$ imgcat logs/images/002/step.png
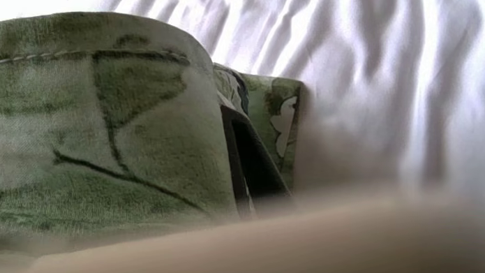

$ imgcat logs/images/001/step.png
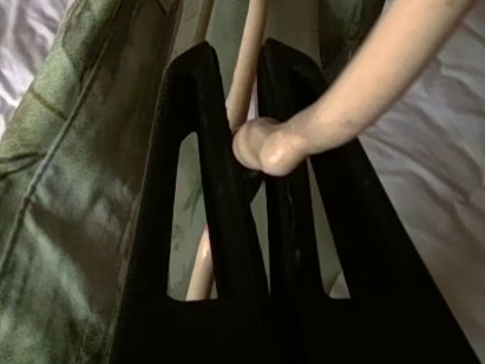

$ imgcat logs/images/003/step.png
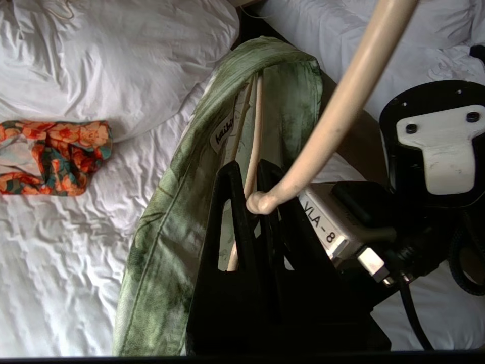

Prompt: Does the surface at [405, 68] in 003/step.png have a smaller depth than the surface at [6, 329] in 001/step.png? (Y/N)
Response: N.

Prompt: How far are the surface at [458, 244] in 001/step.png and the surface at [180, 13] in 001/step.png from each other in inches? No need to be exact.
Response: ~29in.

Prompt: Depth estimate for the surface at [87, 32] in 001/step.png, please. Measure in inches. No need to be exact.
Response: ~6in.

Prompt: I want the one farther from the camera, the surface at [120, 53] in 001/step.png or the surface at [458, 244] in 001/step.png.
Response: The surface at [458, 244] in 001/step.png.

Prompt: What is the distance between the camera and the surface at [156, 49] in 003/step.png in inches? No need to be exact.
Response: ~42in.

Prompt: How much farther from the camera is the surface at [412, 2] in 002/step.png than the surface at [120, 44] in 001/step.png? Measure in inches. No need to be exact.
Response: 8in.

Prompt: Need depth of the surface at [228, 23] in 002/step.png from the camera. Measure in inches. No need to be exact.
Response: ~16in.

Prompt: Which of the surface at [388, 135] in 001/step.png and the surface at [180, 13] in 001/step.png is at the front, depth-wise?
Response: The surface at [180, 13] in 001/step.png.

